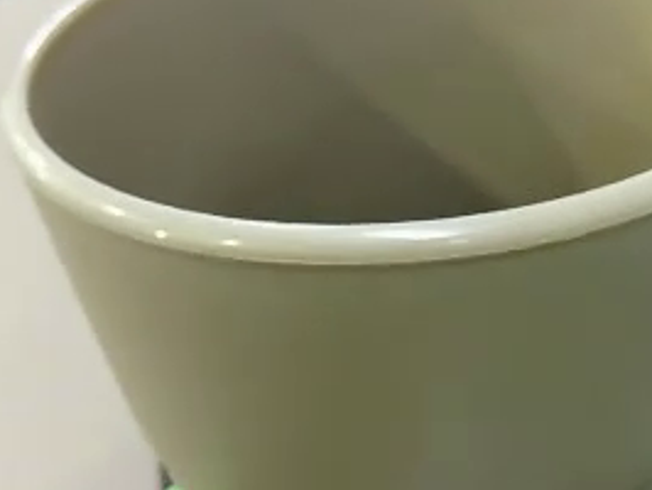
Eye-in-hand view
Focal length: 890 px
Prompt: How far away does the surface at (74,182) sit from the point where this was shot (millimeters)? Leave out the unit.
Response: 65

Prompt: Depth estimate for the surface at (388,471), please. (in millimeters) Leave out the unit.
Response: 70

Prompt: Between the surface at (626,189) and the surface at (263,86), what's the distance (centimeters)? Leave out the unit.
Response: 6.3

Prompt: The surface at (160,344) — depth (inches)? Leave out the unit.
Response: 2.7

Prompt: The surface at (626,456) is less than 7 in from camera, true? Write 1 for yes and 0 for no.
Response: 1

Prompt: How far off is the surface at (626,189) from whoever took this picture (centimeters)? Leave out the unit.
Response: 5.7

